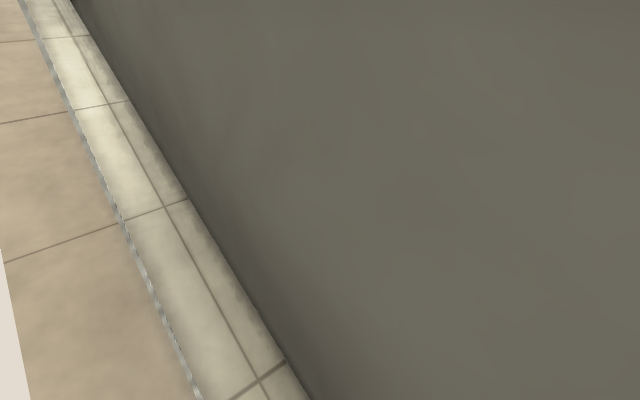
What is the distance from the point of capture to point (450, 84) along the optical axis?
210 millimetres

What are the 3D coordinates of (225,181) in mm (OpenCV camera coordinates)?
(-199, -39, 680)

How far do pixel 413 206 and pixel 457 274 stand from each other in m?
0.065

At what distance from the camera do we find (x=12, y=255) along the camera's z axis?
0.846 meters

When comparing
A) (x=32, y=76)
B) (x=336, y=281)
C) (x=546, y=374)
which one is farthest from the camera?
(x=32, y=76)

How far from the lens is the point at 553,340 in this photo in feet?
0.711

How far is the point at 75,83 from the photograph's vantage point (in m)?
1.341

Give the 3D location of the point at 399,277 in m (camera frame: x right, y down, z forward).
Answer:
(0.080, 0.078, 0.325)

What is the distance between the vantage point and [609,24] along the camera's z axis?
5.60 inches

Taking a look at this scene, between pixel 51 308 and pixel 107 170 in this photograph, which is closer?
pixel 51 308

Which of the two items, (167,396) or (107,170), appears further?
(107,170)

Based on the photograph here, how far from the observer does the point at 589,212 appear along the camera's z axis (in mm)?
174

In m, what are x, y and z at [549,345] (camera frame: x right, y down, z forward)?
(0.157, 0.099, 0.220)

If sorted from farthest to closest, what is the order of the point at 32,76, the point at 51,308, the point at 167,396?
1. the point at 32,76
2. the point at 51,308
3. the point at 167,396

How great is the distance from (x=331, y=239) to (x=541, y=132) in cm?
26.8

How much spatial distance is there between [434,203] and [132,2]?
0.872 m

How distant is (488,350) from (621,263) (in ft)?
0.436

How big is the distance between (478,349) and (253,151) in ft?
1.279

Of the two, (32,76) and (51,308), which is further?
(32,76)

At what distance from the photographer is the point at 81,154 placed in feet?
3.626

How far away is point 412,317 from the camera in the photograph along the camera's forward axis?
1.089 ft

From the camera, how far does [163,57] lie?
2.359 feet

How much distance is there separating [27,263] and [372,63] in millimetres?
1030
